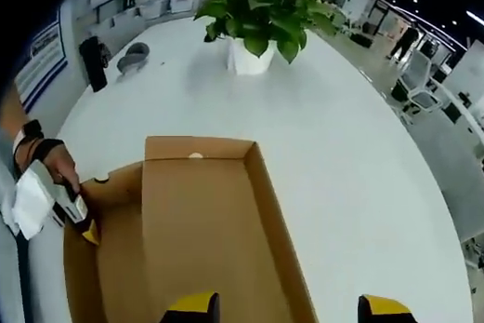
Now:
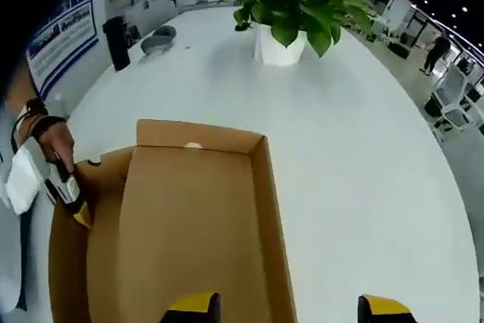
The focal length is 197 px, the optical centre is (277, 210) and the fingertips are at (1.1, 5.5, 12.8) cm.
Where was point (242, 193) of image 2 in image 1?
[243, 192]
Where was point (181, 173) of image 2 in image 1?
[190, 181]
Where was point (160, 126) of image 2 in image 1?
[167, 141]
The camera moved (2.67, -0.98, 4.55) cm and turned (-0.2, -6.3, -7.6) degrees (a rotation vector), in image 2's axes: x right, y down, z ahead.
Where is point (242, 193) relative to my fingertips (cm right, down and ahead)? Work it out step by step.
In image 1: (243, 192)
Lens distortion: small
Corrected for the turn = (243, 192) rotated by (0.2, 6.3, 7.6) degrees = (268, 189)
Shift in x = 268 - 242 = 26 px
Pixels from centre = 268 - 277 = -9 px
Depth = (focal length * move right - pixels from centre * move ahead) / shift = (197 * 2.67 - (-9) * 4.55) / 26 = (525.99 - (-40.95)) / 26 = 566.94 / 26 = 21.8 cm
Right of the camera = (x - centre x) * depth / focal length = (242 - 277) * 21.8 / 197 = -3.9 cm
Down from the camera = (y - centre y) * depth / focal length = (193 - 210) * 21.8 / 197 = -1.9 cm
From the fingertips = (right, down, depth) - fingertips = (-3.9, -1.9, 21.8) - (1.1, 5.5, 12.8) = (-5.0, -7.4, 9.0) cm
Would closing now pinch that exact spot? no
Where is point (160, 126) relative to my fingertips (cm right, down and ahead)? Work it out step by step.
In image 1: (167, 141)
Lens distortion: too large to triangulate
Estimated depth: about 17.3 cm
Right of the camera: about -12.9 cm
Down from the camera: about -9.3 cm
From the fingertips = (right, down, depth) - fingertips = (-12.9, -9.3, 17.3) - (1.1, 5.5, 12.8) = (-14.0, -14.8, 4.5) cm
Would closing now pinch that exact spot? no
